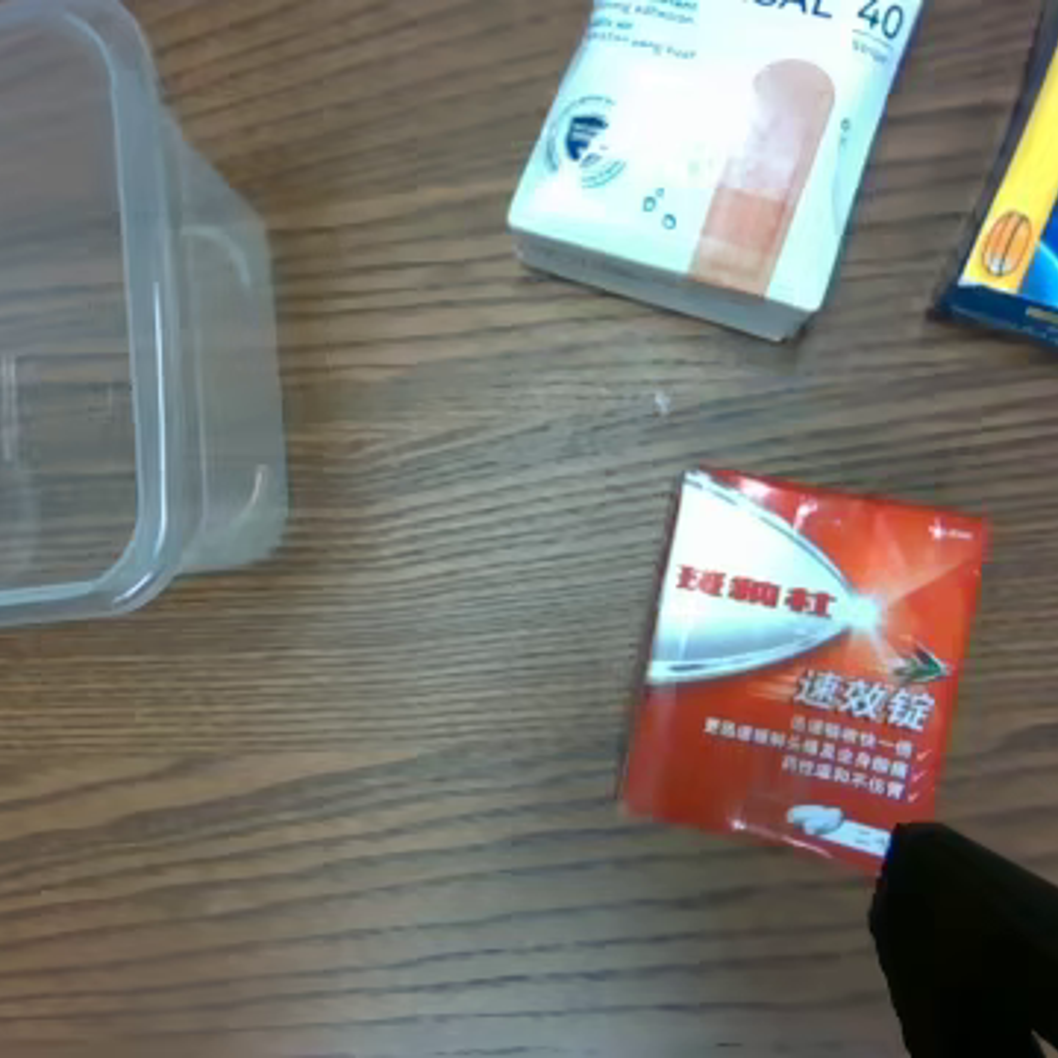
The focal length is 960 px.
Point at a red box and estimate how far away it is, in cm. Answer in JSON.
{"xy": [818, 589], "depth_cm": 22.5}
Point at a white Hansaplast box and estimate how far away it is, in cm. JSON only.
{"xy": [683, 207], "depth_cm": 22.9}
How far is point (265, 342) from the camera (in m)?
0.28
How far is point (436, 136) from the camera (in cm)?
28.2
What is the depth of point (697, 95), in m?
0.23
